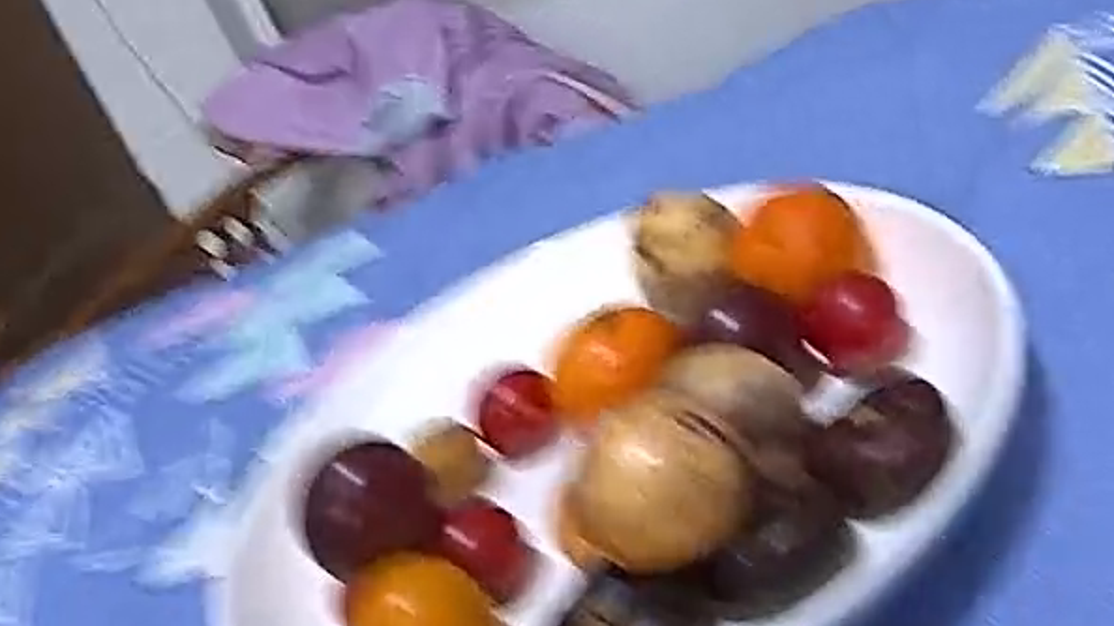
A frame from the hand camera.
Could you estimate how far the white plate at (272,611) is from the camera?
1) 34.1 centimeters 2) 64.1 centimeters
1)
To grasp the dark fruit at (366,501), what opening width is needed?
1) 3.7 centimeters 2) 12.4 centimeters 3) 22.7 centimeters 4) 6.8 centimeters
1)
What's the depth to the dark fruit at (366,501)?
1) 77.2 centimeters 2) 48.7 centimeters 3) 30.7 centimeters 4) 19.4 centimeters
3)
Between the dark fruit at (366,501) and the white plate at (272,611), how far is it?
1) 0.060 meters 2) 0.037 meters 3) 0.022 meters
1)
